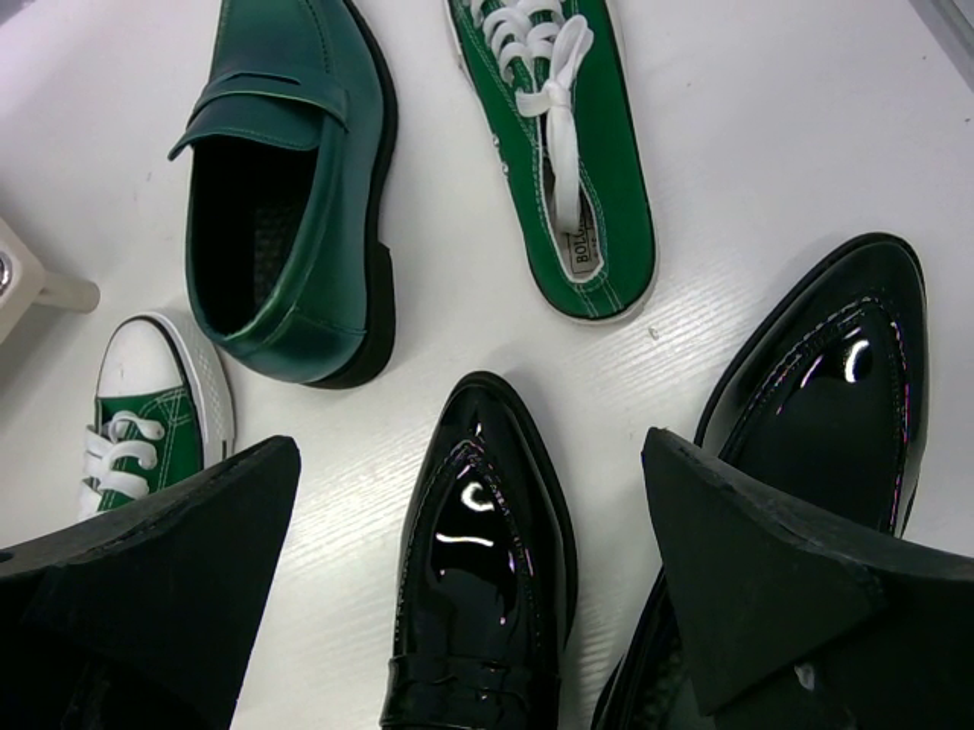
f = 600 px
Which side of the fingers is the green sneaker seen at column 536, row 57 on, and how far over (centimetres)? A rough figure will do. Spell it out.
right three centimetres

How much farther forward along the gripper's pointing direction is the teal dress shoe seen at column 289, row 136 than the fingertips (centimetres)? A rough figure will do. Spell it out.
twenty-one centimetres

gap between jaw tips and the black dress shoe seen at column 489, row 578 (centimetres)? A rough figure will do. Spell it out.
sixteen centimetres

Let me know the depth of the green sneaker seen at column 536, row 57. Report lengths in centimetres. A rough figure will do. Spell it out.
twenty-eight centimetres

